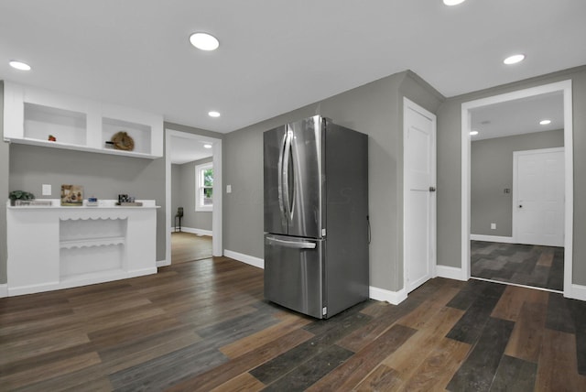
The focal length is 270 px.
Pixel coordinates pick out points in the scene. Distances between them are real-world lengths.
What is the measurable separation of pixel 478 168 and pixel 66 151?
8.09m

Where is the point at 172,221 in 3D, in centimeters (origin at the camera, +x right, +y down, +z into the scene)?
(-437, 91, 974)

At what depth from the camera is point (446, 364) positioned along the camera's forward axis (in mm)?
1721

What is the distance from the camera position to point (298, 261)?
247cm

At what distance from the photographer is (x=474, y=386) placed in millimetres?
1517

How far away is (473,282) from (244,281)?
2.91m

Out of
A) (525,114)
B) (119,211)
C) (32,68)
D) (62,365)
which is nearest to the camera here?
(62,365)

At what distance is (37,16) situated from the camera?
191cm

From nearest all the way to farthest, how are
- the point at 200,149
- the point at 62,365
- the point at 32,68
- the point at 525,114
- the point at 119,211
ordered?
the point at 62,365, the point at 32,68, the point at 119,211, the point at 525,114, the point at 200,149

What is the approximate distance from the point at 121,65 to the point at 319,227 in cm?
244

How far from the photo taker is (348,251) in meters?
2.60

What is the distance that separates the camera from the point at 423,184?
129 inches

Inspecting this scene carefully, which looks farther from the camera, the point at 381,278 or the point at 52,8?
the point at 381,278

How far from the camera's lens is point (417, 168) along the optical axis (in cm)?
315

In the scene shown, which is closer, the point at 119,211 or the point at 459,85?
the point at 459,85

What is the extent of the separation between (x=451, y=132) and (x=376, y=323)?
103 inches

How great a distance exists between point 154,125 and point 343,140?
300 centimetres

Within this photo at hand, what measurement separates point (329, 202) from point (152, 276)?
293 cm

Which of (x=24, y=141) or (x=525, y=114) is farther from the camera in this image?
(x=525, y=114)

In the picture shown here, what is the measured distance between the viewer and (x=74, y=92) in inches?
129

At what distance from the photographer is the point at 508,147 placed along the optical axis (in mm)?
6145

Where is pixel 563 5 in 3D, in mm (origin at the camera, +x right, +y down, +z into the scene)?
(1830, -1291, 1815)

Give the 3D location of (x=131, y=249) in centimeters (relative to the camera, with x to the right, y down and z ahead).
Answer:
(-226, 75, 376)
